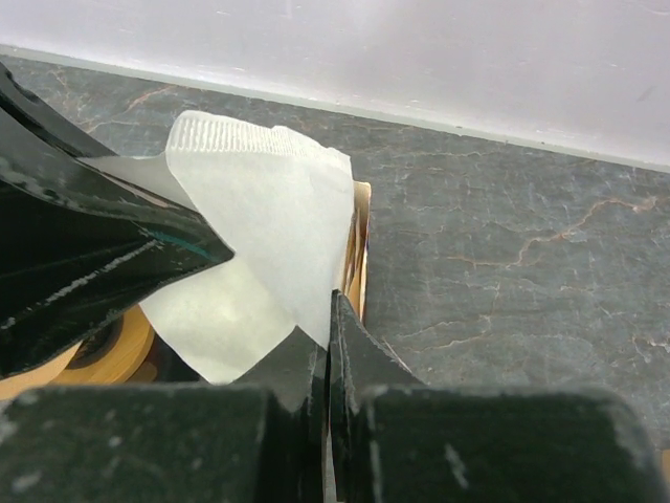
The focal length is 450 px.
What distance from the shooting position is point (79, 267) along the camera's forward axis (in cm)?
12.2

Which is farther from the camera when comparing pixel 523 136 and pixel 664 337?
pixel 523 136

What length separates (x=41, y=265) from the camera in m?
0.114

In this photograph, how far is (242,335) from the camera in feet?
0.505

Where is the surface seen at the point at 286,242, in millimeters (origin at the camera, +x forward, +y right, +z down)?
(145, -15, -3)

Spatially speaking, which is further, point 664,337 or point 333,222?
point 664,337

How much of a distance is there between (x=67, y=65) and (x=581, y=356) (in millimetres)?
798

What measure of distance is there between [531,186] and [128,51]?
1.953 feet

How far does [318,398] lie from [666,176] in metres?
0.629

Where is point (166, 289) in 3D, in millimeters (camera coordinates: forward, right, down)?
(156, -58, 13)

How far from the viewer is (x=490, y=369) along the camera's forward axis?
44.2 cm

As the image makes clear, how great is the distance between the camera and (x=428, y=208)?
534mm

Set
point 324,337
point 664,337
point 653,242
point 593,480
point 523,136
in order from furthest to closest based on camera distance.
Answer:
point 523,136
point 653,242
point 664,337
point 324,337
point 593,480

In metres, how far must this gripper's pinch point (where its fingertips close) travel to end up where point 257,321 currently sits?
0.026

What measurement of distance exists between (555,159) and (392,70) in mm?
231

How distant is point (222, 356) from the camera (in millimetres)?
155

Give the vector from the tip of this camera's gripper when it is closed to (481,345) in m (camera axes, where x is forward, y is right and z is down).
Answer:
(0.304, 0.148, 0.077)

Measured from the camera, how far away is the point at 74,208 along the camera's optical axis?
9.7 centimetres

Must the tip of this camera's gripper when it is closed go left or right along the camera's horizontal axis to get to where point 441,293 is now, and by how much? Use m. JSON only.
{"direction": "right", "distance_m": 0.115}

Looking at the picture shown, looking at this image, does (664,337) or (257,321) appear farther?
(664,337)

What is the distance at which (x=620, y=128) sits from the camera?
538 millimetres

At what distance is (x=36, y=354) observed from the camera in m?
0.122

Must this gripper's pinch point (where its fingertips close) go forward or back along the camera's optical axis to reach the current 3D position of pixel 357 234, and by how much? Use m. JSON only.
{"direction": "forward", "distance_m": 0.226}

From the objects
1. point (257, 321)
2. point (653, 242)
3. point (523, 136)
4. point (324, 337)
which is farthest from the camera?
point (523, 136)

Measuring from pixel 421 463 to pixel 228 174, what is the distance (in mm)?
123

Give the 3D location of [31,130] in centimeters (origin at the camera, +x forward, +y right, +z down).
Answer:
(10.0, -6.8, -2.7)

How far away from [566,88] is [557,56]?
0.045 meters
